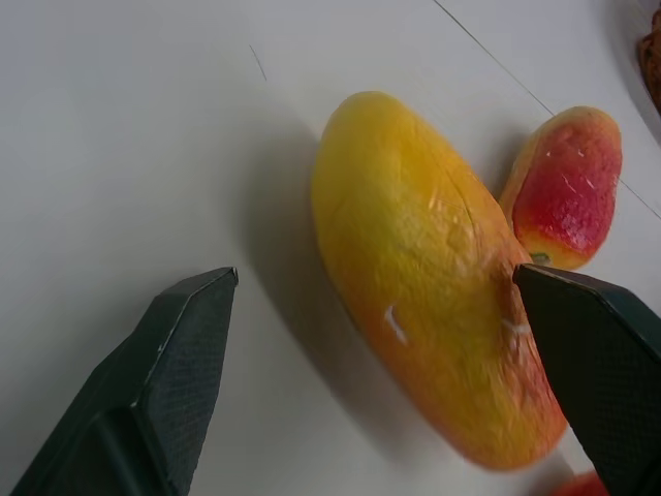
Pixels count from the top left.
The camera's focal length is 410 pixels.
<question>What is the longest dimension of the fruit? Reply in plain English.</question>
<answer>Maybe 98 mm.</answer>
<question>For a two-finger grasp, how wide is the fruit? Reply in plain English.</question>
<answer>It's about 45 mm across.</answer>
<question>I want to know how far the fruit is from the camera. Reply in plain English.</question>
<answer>89 mm from the camera.</answer>
